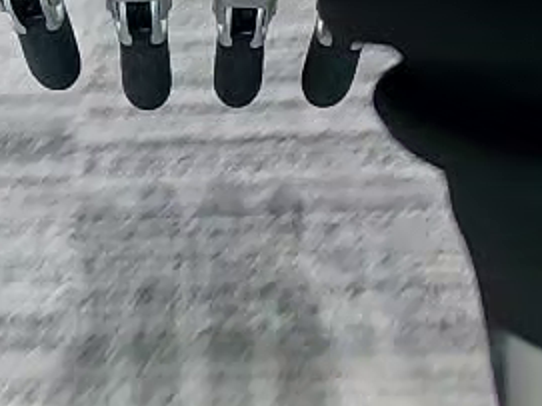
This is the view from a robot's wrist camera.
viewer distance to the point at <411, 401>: 8in
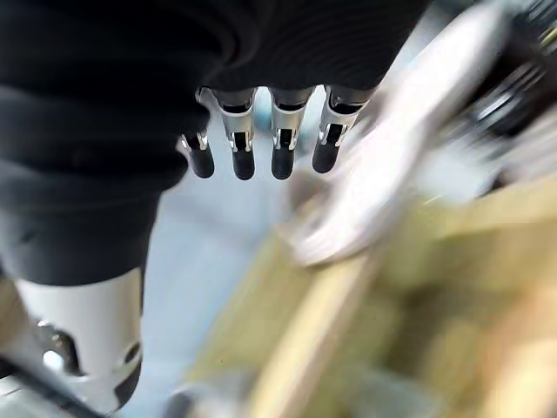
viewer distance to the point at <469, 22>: 9in
